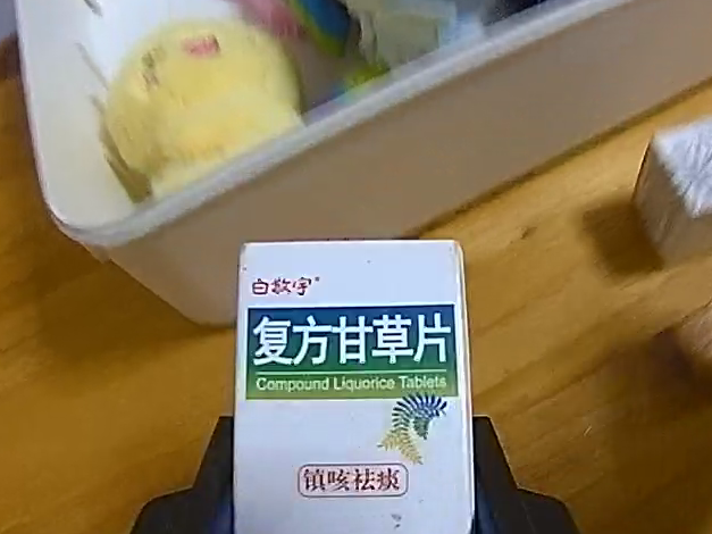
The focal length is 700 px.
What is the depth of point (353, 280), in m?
0.106
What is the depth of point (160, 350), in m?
0.254
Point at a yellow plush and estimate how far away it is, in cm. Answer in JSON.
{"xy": [210, 88], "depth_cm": 23.5}
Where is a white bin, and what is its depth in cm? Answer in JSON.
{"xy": [563, 73], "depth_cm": 20.7}
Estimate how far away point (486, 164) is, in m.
0.233
